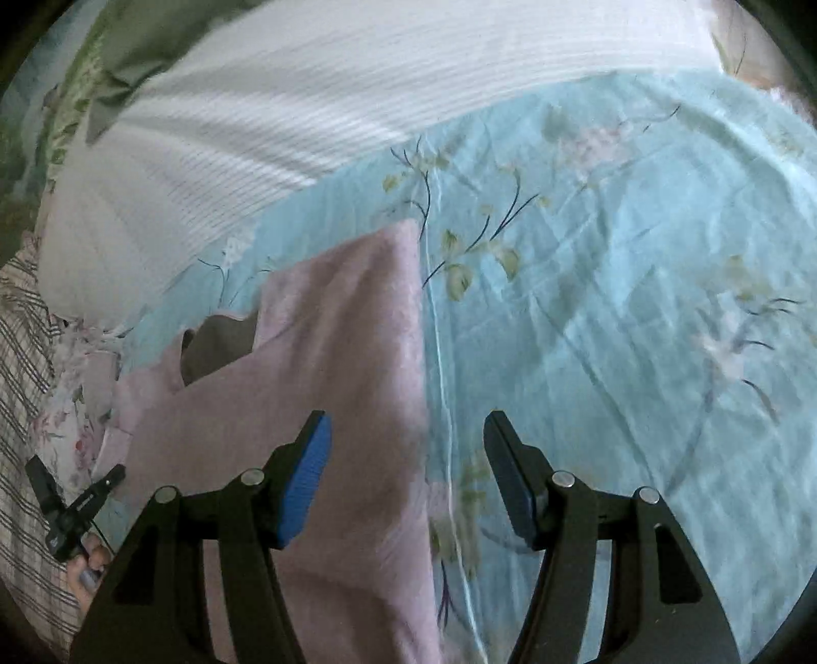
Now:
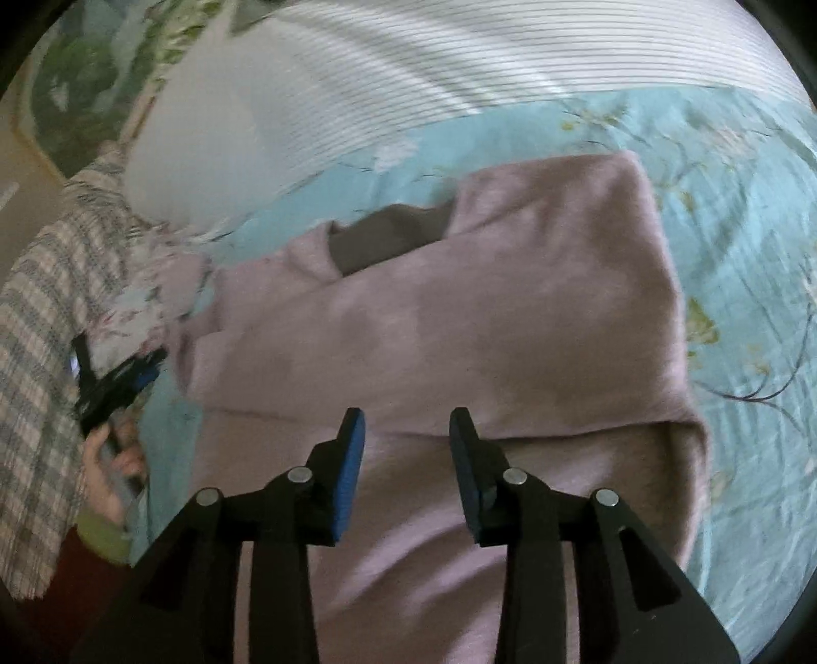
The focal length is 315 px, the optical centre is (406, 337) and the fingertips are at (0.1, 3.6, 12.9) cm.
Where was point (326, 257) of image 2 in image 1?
[179, 370]
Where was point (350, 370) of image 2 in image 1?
[194, 482]
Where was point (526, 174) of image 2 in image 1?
[314, 271]
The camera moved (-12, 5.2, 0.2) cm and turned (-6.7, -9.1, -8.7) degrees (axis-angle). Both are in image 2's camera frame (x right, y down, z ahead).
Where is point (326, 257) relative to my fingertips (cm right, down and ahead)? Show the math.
Same point in image 1: (179, 370)
Lens distortion: too large to triangulate
Depth by eye ≈ 32.2 cm
Right of the camera ≈ -8.6 cm
Down from the camera ≈ -8.6 cm
From the fingertips = (right, down, depth) - fingertips = (-8.6, -8.6, 32.2) - (0.1, 3.6, 12.9) = (-8.7, -12.2, 19.3) cm
If I closed now, would that point be between the fingertips? no
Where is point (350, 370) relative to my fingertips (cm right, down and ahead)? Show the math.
Same point in image 1: (194, 482)
Lens distortion: too large to triangulate
Depth by eye ≈ 23.4 cm
Right of the camera = (x - centre x) · depth / focal length = (350 - 406) · 23.4 / 315 = -4.2 cm
Down from the camera = (y - centre y) · depth / focal length = (370 - 337) · 23.4 / 315 = 2.5 cm
From the fingertips = (right, down, depth) - fingertips = (-4.2, 2.5, 23.4) - (0.1, 3.6, 12.9) = (-4.3, -1.1, 10.5) cm
If I closed now, would that point be between the fingertips? no
